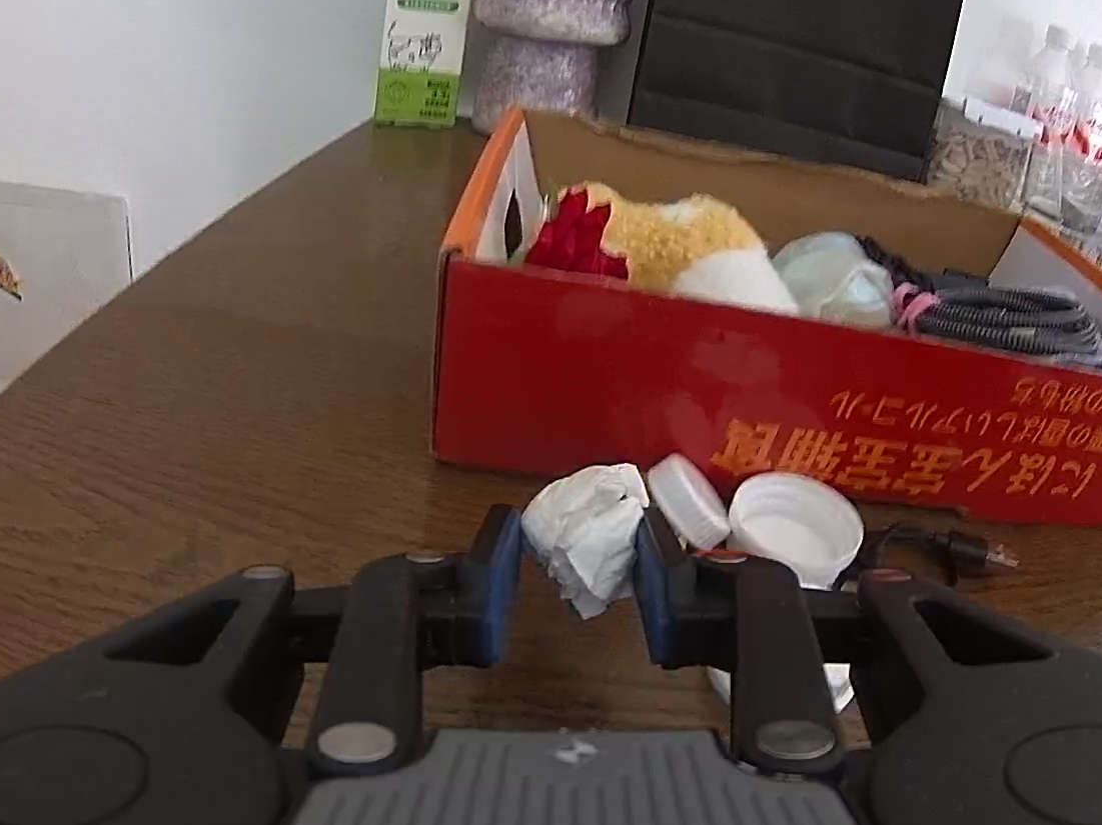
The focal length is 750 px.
Would the crumpled white tissue seen at (591, 542) go between two walls 0.4 in apart? no
Tell me how far into the scene the crumpled white tissue seen at (591, 542) sits, measured from the camera. No need to be exact. Close to 5 in.
depth of the red cardboard box seen at (786, 412)
No need to be exact. Close to 9 in.
